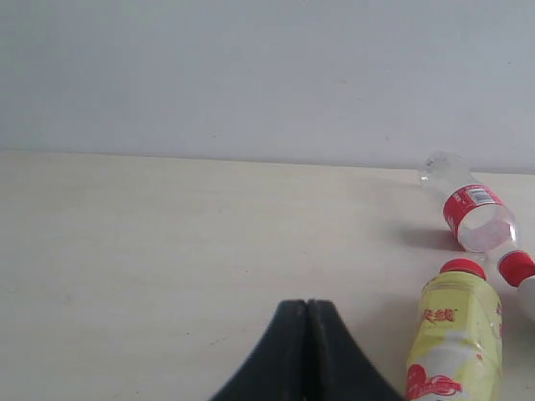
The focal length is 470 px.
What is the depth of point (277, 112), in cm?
66.0
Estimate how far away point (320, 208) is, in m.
0.587
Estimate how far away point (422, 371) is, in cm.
30.7
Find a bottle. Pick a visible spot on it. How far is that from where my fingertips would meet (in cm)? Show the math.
Where the fingertips would meet: pixel (312, 335), depth ≈ 12.0 cm
Bottle: pixel (453, 364), depth ≈ 30.3 cm
Forward = object depth − fingertip depth = 30.3 − 12.0 = 18.3 cm
Right of the fingertips ≈ 9.3 cm
Down from the fingertips ≈ 6.7 cm
Straight-line distance = √(forward² + right² + down²) = √(18.3² + 9.3² + 6.7²) = 21.6 cm
